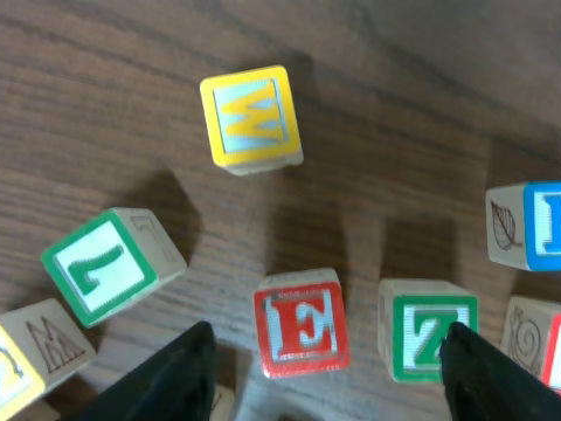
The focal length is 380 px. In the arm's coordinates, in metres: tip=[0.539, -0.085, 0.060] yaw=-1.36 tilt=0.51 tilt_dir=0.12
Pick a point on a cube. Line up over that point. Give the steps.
Cube: at (300, 315)
Where the gripper would land: (317, 316)
Error right in the picture ≈ -0.005 m
Error up in the picture ≈ 0.001 m
Picture right, in the arm's axes = (cos(yaw), sin(yaw)) = (cos(-1.36), sin(-1.36)) = (0.209, -0.978)
Picture up, in the arm's axes = (-sin(yaw), cos(yaw)) = (0.978, 0.209)
Move = error right × picture right + error up × picture up = -0.005 × (0.209, -0.978) + 0.001 × (0.978, 0.209) = (0.000, 0.005) m
Goal = tip + move = (0.539, -0.085) + (0.000, 0.005) = (0.539, -0.080) m
Distance to move = √(0.000² + 0.005²) = 0.005 m
Lined up to begin with (within 0.02 m)? 0.005 < 0.02, so yes
